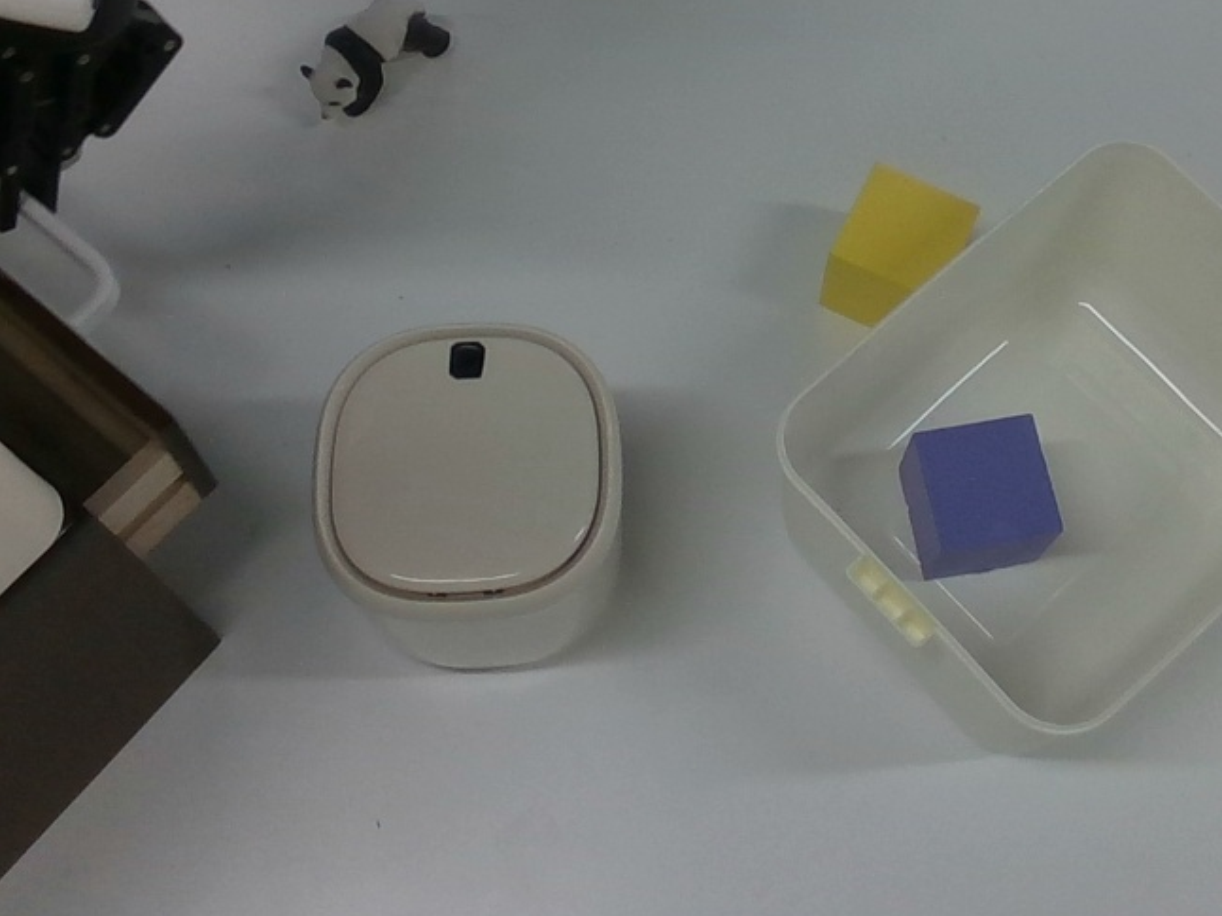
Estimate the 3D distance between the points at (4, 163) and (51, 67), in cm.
5.2
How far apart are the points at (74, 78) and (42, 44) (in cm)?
5.0
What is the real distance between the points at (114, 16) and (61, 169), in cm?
11.6
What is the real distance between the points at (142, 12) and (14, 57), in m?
0.068
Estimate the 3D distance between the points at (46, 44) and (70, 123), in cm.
7.7
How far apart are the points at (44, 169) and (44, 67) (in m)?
0.071
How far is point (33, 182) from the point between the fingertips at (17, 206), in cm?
1.4
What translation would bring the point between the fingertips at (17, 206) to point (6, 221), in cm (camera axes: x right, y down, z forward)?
0.1, 0.7, -1.5
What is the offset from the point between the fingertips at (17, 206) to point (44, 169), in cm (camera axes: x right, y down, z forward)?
1.8, -1.6, -1.6
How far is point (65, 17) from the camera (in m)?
0.569
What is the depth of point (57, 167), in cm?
73.7
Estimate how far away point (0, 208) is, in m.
0.736
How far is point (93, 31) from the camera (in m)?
0.648
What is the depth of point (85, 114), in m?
0.716
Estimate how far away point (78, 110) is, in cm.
70.9
